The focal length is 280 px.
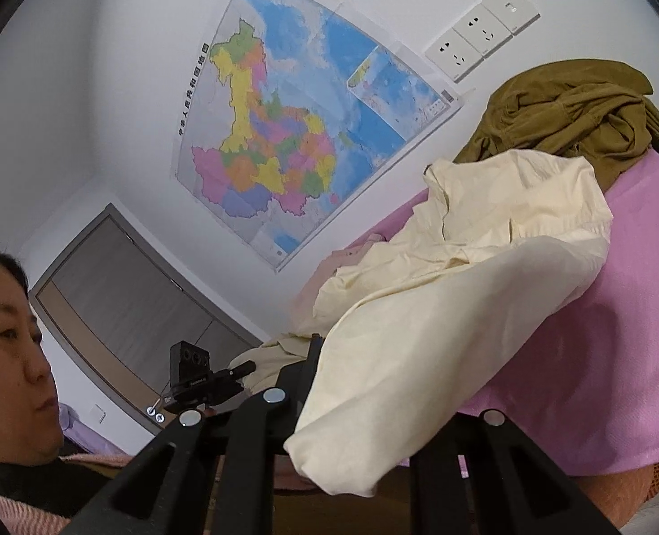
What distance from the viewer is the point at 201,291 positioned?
1.655 m

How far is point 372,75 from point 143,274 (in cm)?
170.5

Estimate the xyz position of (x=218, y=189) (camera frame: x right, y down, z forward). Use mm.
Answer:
(-414, -291, 946)

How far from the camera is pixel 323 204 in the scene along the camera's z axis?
800 millimetres

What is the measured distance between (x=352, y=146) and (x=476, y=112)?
306 millimetres

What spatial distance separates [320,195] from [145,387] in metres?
1.594

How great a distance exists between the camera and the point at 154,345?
1443mm

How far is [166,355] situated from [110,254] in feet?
2.511

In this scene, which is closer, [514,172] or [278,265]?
[514,172]

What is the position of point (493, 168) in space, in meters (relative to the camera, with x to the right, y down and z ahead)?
(0.228, -0.140, 0.321)

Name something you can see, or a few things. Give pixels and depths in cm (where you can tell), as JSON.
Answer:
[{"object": "jacket", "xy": [472, 272]}, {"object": "olive garment", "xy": [571, 115]}, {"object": "map", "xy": [302, 133], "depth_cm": 65.0}, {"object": "pink blanket", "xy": [607, 344]}]

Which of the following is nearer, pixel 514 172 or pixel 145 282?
pixel 514 172

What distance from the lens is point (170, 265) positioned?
158.5 centimetres

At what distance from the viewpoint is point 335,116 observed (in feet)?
1.912

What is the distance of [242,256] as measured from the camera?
1201mm

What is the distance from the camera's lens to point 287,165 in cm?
74.6

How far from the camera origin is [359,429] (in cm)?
5.9

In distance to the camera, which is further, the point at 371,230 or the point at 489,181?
the point at 371,230
